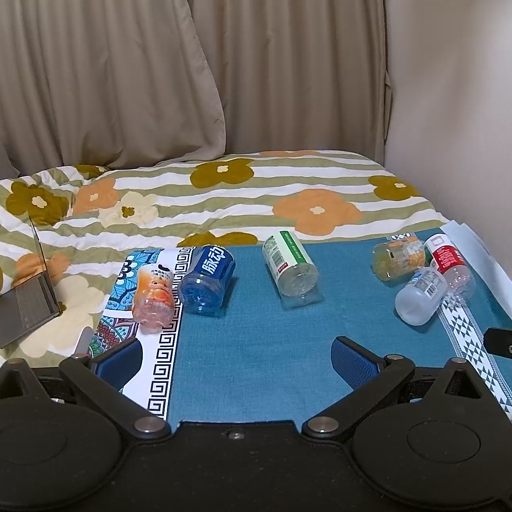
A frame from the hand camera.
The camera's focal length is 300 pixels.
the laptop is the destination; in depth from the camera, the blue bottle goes farther
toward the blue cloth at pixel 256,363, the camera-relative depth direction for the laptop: closer
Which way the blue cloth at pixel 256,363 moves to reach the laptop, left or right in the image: left.
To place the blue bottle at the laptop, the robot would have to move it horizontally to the left in the image.
